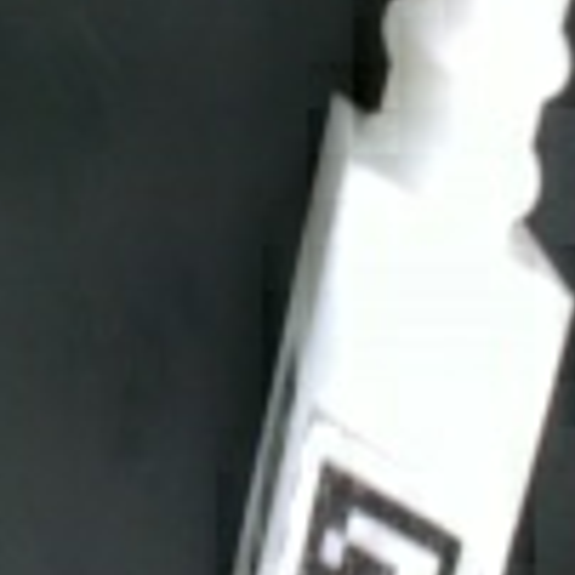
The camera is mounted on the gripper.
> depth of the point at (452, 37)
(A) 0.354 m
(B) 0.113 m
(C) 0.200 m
B
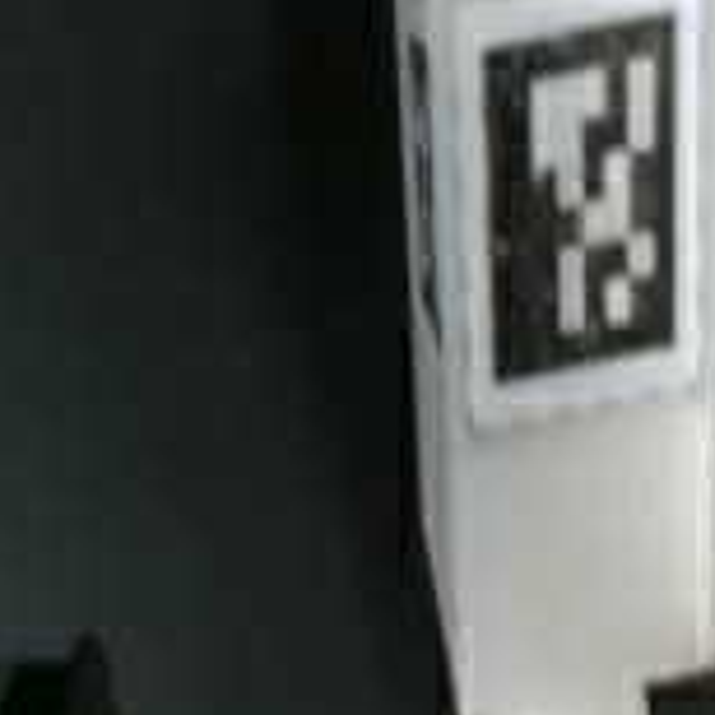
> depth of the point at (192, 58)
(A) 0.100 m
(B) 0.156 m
A
